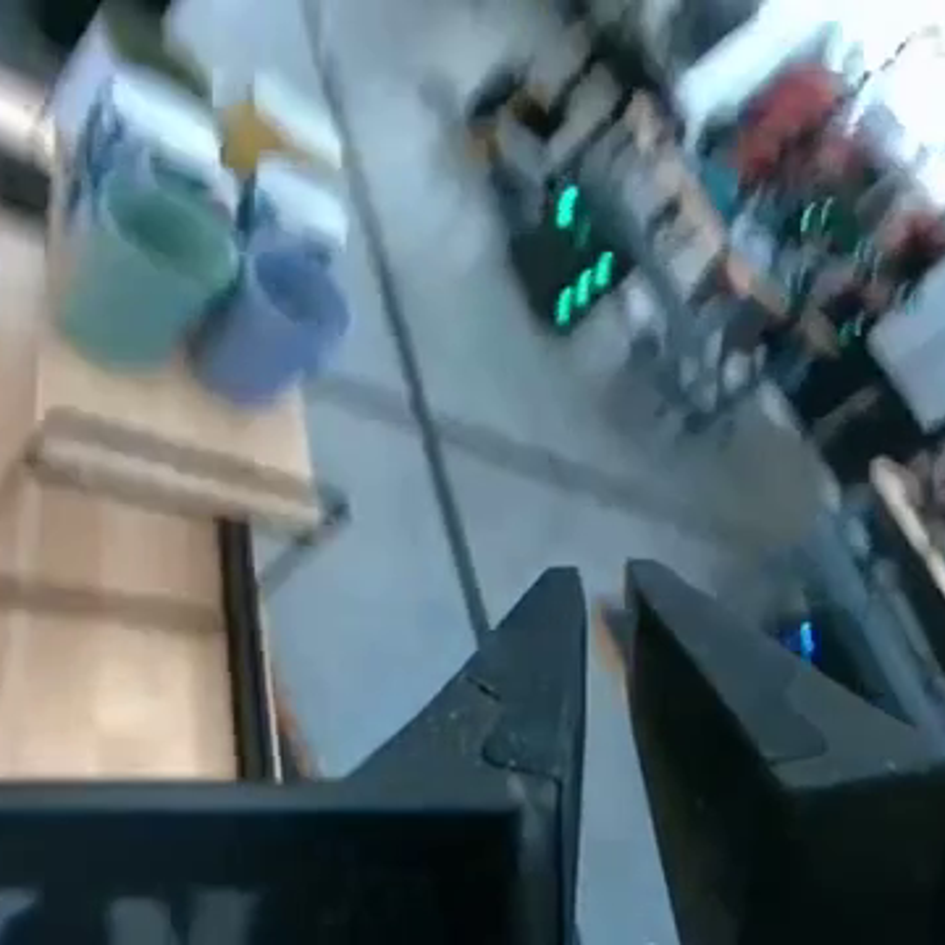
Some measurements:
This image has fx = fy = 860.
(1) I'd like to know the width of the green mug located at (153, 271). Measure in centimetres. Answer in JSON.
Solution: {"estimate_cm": 9.2}
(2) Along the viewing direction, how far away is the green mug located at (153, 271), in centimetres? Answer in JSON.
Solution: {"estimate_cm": 51.1}
